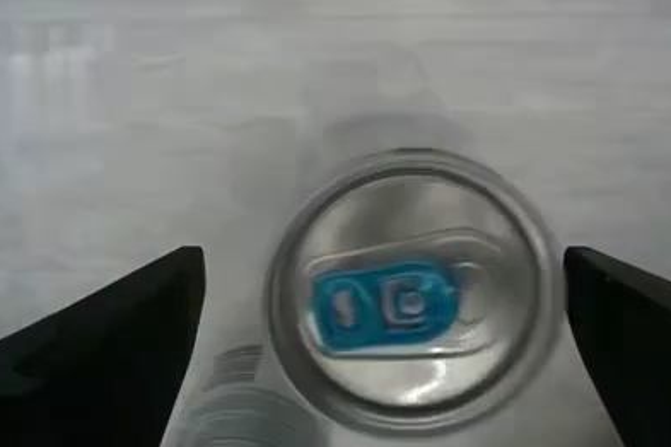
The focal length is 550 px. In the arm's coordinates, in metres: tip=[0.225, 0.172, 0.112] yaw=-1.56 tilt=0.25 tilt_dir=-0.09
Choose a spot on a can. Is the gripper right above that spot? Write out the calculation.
Can: pixel (412, 314)
Going straight down, the gripper lands at: (378, 268)
Gap right in the picture ≈ 0.005 m
Gap up in the picture ≈ -0.006 m
Picture right, in the arm's axes = (cos(yaw), sin(yaw)) = (cos(-1.56), sin(-1.56)) = (0.011, -1.000)
Picture up, in the arm's axes = (-sin(yaw), cos(yaw)) = (1.000, 0.011)
Move = gap right × picture right + gap up × picture up = 0.005 × (0.011, -1.000) + (-0.006) × (1.000, 0.011) = (-0.006, -0.005) m
Target = tip + move = (0.225, 0.172) + (-0.006, -0.005) = (0.219, 0.167) m
Distance to move = √((-0.006)² + (-0.005)²) = 0.008 m
Lined up (within 0.02 m)? 0.008 < 0.02, so yes
